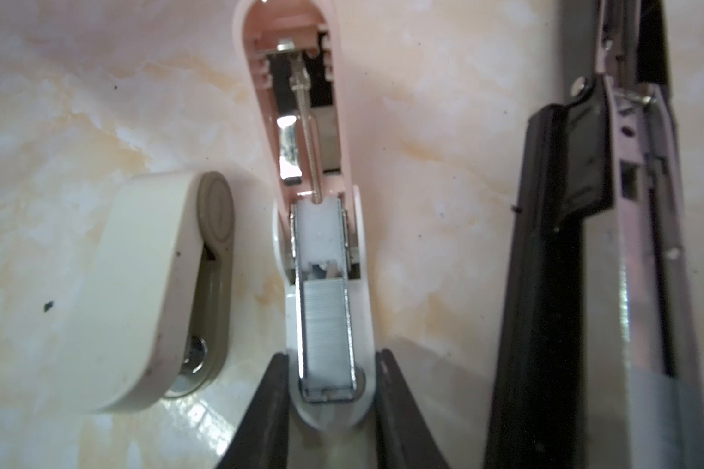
with the gripper stationary, does the cream stapler @ column 156, row 290 need to move left to line up with it?
(A) Yes
(B) No
B

in this photo, which way does the cream stapler @ column 156, row 290 have to slide to end up at the long black stapler @ column 598, row 251: right or left?
(A) right
(B) left
A

